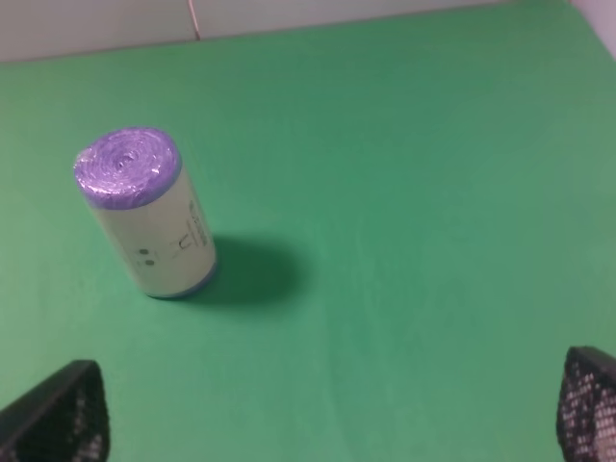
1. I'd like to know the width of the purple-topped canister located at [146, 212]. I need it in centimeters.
6.2 cm
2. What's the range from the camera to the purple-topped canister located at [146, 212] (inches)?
14.0 in
